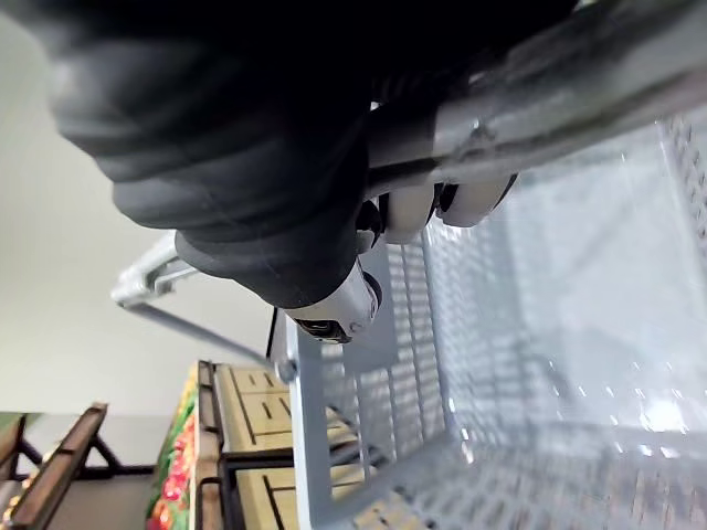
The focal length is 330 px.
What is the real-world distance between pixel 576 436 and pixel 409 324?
0.521ft

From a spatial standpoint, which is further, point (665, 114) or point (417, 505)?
point (417, 505)

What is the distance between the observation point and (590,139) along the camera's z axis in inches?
2.57

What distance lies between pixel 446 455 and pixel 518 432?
6.7 centimetres

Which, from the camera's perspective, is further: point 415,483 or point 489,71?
point 415,483

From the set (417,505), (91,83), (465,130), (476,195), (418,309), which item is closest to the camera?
(91,83)

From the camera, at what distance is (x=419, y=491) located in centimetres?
25.5

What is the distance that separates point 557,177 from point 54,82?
321mm

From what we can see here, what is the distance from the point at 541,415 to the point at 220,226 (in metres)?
0.321

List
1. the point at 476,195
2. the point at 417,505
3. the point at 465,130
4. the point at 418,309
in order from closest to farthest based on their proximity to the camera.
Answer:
1. the point at 465,130
2. the point at 476,195
3. the point at 417,505
4. the point at 418,309

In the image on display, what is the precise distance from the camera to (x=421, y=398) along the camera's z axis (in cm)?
32.6

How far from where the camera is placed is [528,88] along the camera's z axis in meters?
0.061

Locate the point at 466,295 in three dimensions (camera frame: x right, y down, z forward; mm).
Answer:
(124, 18, 340)

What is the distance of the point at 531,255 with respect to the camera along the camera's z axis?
0.298 meters

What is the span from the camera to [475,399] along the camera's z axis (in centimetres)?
33.2

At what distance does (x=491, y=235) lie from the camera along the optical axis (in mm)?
317

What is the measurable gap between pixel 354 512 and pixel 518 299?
224 millimetres

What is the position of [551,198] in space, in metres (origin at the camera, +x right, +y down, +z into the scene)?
(0.175, -0.068, 0.283)

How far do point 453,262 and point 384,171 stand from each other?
0.931 feet

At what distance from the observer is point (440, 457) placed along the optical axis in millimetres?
297

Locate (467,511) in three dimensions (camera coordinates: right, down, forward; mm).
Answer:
(87, 166, 236)

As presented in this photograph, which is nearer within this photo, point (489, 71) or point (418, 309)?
point (489, 71)

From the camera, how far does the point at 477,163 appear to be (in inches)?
2.91
